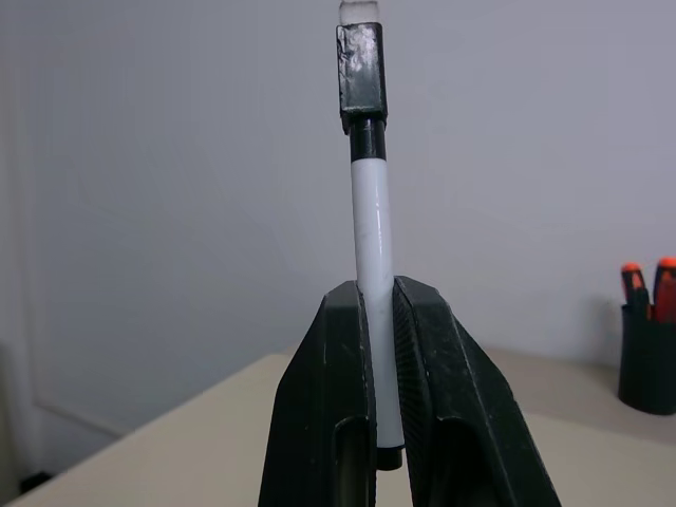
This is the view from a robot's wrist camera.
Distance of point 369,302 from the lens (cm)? 9.3 centimeters.
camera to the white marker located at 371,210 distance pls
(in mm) 98 millimeters.
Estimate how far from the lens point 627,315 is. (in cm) 50.0 centimeters.
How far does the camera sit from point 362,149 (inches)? 4.0 inches.
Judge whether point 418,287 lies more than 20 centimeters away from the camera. No.
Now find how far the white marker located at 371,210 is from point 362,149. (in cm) 1.6 centimeters.
